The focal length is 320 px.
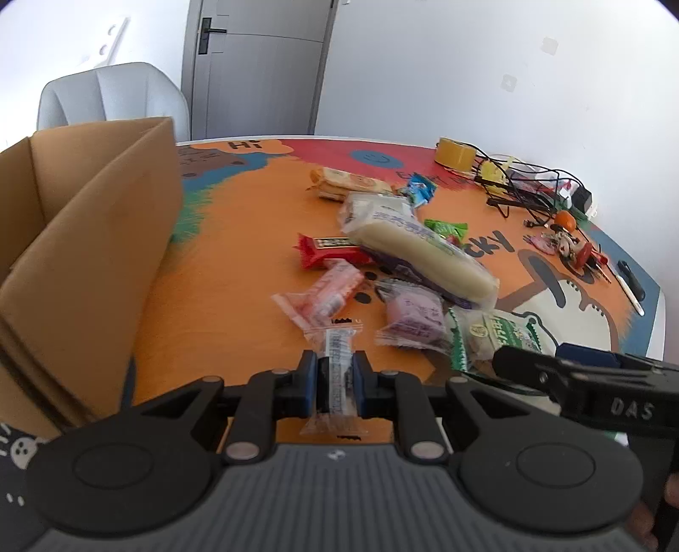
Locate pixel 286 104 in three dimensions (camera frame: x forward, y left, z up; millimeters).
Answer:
(1751, 305, 1129)

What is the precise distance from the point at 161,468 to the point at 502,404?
0.288 feet

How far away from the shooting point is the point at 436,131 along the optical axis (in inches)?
41.26

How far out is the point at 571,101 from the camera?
564 mm

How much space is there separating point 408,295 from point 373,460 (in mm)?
148

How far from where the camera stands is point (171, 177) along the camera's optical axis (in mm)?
195

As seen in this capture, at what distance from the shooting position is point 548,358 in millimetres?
127

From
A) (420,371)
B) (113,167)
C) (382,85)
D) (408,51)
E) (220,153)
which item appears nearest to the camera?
(113,167)

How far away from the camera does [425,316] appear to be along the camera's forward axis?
183 millimetres

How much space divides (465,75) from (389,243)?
3.345 ft

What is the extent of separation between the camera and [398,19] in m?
1.028

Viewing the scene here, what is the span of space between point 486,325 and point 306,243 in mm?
141

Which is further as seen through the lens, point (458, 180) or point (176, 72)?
point (176, 72)

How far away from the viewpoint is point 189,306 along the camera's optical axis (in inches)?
7.44

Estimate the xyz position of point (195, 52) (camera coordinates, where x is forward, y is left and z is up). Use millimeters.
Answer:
(1275, 770, 1274)

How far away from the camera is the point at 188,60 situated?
128.8 cm

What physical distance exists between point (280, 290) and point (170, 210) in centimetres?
9.9

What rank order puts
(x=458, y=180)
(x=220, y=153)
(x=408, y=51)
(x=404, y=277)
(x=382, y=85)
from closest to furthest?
(x=404, y=277)
(x=220, y=153)
(x=458, y=180)
(x=408, y=51)
(x=382, y=85)

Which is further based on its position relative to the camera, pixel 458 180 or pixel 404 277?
pixel 458 180

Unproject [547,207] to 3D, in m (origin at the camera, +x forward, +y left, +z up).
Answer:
(0.497, -0.409, 0.147)

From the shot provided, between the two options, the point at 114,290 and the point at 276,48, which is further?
the point at 276,48

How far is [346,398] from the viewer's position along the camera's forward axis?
126 millimetres

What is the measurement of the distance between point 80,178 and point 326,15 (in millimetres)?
1987
